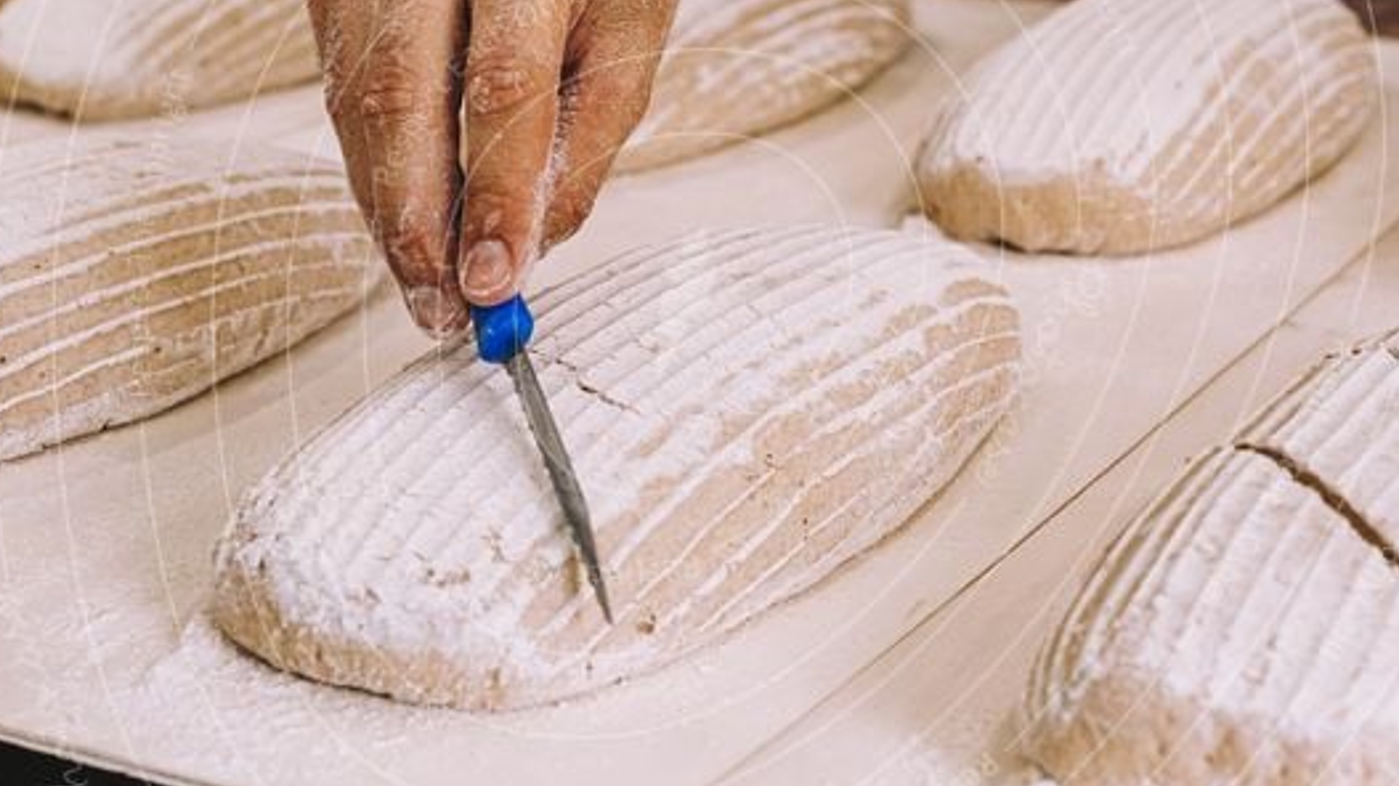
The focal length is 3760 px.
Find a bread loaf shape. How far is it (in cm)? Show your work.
Position in the image: (667, 458)
Opposite edges: (229, 633), (1010, 306)
Size in the image = √((1010 - 229)² + (633 - 306)²) = 847 px
Physical size ≈ 25.9 cm
Distance = focal length · physical size / size in the image = 3760 · 25.9 / 847 = 115.0 cm
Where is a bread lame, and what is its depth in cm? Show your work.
Position in the image: (542, 423)
Opposite edges: (497, 306), (614, 620)
Size in the image = √((614 - 497)² + (620 - 306)²) = 335 px
Physical size ≈ 10.1 cm
Distance = focal length · physical size / size in the image = 3760 · 10.1 / 335 = 113.4 cm
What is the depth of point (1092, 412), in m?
1.279
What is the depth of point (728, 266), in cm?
124.0
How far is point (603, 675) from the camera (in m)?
1.103
